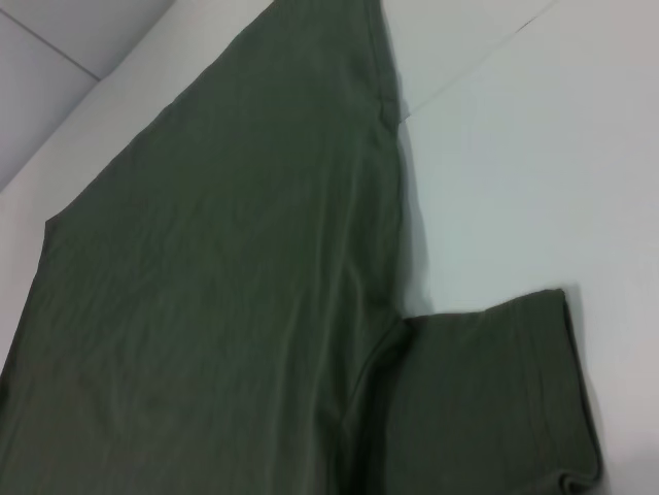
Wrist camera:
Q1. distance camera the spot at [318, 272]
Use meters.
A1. around 0.362 meters

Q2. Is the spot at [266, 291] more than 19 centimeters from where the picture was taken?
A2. yes

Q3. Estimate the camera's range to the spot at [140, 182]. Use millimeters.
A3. around 649 millimeters

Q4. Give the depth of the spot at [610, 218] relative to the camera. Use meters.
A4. around 0.254 meters

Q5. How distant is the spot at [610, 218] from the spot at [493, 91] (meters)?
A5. around 0.112 meters

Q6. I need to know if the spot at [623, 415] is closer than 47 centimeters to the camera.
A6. yes

